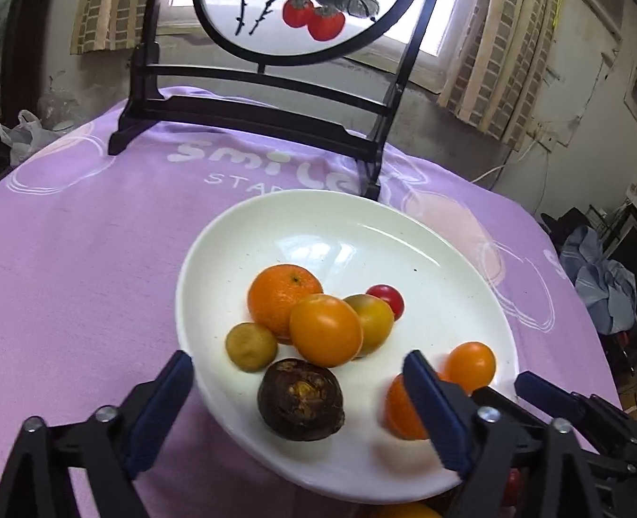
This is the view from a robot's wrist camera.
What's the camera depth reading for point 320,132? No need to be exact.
364 mm
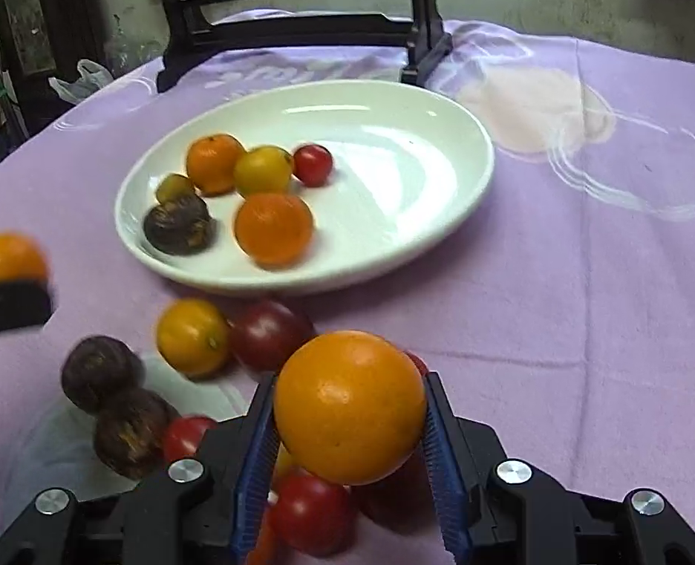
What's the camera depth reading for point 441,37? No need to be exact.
470 mm
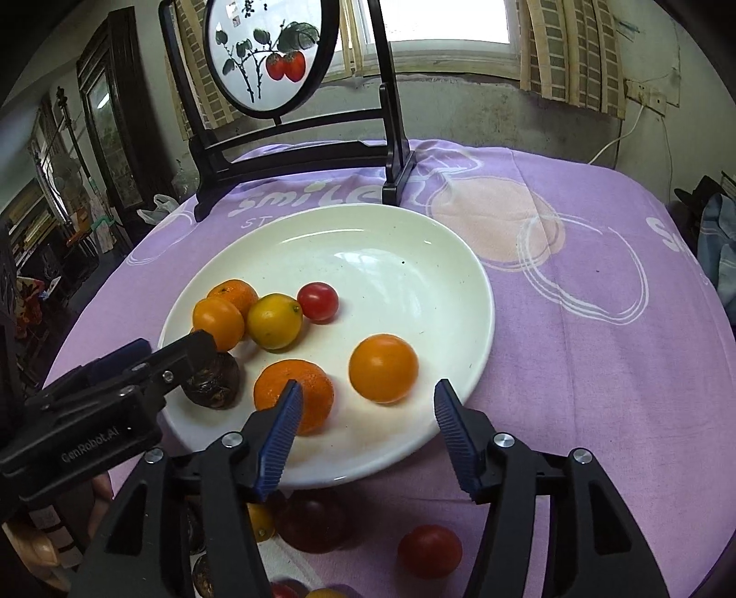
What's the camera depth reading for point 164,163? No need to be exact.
1083 mm
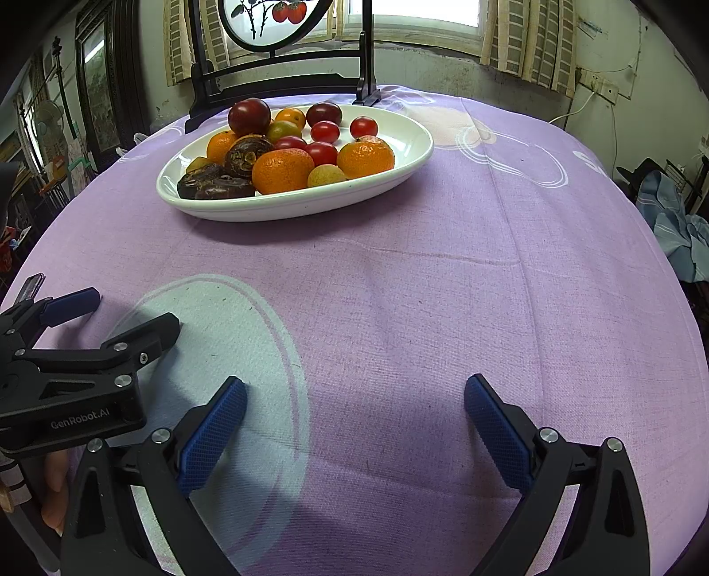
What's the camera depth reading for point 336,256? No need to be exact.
161 mm
